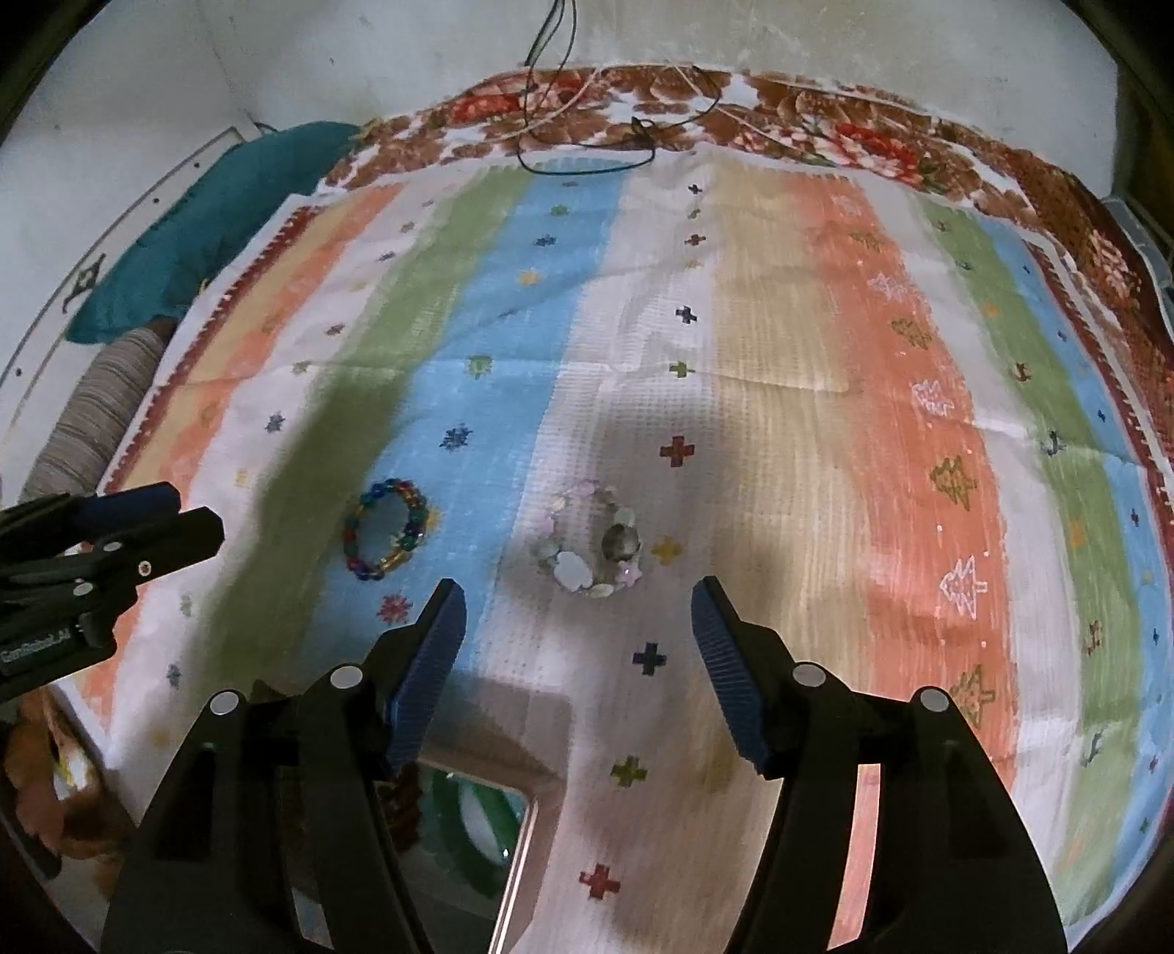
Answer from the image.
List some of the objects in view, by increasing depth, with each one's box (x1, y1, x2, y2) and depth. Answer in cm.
white beaded bracelet: [533, 480, 642, 598]; 23.1 cm
striped cloth: [73, 144, 1174, 954]; 23.4 cm
colorful beaded bracelet: [342, 478, 429, 580]; 25.1 cm

